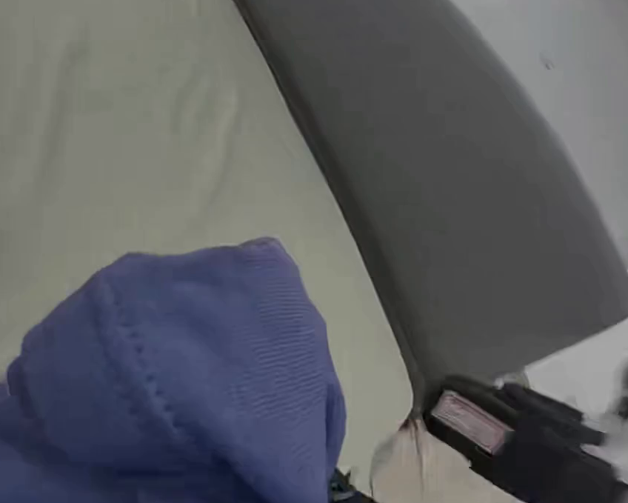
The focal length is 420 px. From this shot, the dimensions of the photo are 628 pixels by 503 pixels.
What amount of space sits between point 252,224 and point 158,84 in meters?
0.263

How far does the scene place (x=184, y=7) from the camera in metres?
0.865

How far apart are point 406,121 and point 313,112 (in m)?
0.233

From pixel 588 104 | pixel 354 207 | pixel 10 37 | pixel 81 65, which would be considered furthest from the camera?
pixel 588 104

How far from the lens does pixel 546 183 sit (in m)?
0.759

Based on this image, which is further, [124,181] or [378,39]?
[378,39]

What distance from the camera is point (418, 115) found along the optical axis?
2.891ft

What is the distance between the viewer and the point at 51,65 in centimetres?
39.6

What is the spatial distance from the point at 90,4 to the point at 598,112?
6200mm

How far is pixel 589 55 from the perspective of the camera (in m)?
4.814

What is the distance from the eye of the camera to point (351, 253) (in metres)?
0.917

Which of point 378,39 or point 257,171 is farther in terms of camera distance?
point 378,39

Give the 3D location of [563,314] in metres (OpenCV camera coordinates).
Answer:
(0.486, 0.114, 0.728)

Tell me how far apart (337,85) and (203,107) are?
415mm

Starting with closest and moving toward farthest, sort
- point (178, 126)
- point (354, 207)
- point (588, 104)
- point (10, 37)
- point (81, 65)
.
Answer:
point (10, 37) → point (81, 65) → point (178, 126) → point (354, 207) → point (588, 104)

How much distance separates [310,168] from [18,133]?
71.0cm

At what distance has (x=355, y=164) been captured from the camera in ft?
3.077

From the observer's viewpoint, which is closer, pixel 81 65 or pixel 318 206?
pixel 81 65

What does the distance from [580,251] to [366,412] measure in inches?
20.16

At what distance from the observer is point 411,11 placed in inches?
35.59

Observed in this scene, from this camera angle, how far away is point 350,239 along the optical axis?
953 millimetres

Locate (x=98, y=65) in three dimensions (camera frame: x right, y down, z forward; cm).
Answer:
(-27.9, -25.1, 47.6)

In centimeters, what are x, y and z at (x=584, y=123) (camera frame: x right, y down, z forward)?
(369.4, -177.8, 487.7)
